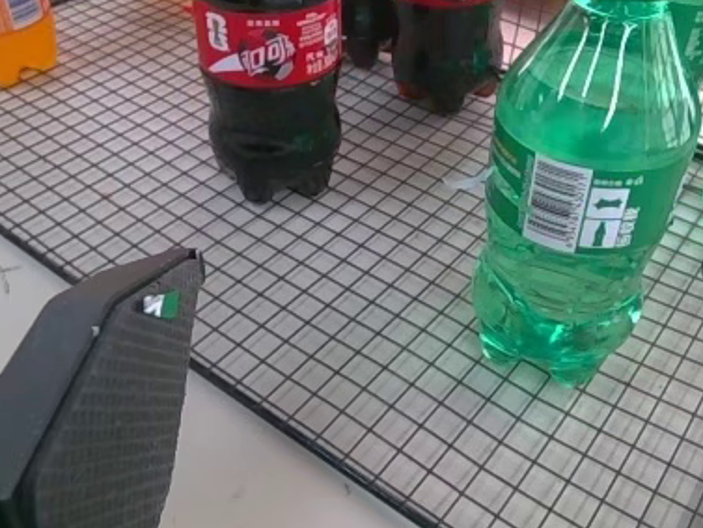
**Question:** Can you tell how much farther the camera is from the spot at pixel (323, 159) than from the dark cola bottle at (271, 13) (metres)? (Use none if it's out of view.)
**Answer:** 0.061 metres.

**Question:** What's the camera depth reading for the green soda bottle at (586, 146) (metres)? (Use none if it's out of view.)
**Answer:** 0.205 metres.

